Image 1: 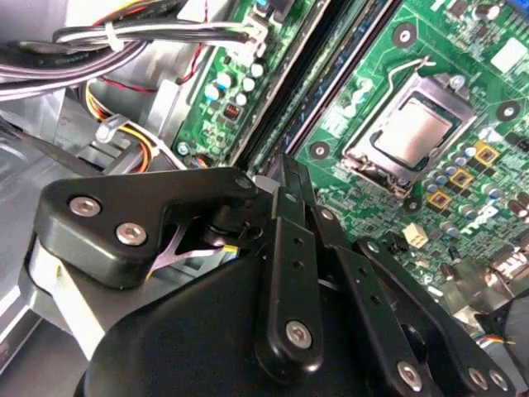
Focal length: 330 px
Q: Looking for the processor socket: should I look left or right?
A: Right
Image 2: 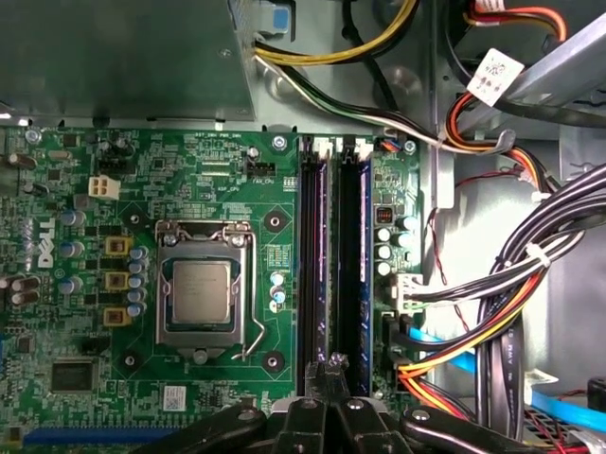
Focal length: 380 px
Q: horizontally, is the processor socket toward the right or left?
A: Left
